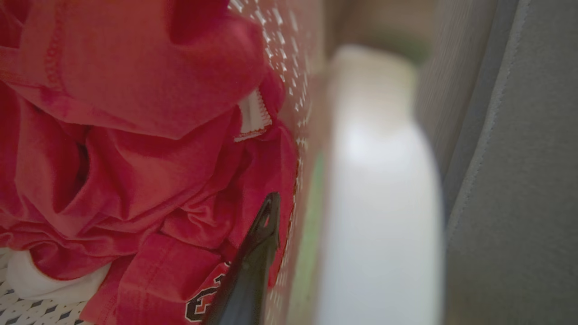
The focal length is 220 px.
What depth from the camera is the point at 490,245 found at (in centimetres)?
18.1

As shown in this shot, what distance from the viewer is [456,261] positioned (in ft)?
0.686

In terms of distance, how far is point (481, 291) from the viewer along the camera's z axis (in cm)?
17.5

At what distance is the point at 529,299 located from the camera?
141mm

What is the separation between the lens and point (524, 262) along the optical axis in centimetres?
15.2

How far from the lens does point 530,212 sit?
6.27 inches

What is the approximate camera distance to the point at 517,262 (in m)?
0.156

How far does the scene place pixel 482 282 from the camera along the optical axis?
17.7 centimetres

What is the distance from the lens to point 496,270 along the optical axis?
16.9cm

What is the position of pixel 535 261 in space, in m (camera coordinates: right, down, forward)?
(0.170, 0.069, 0.145)
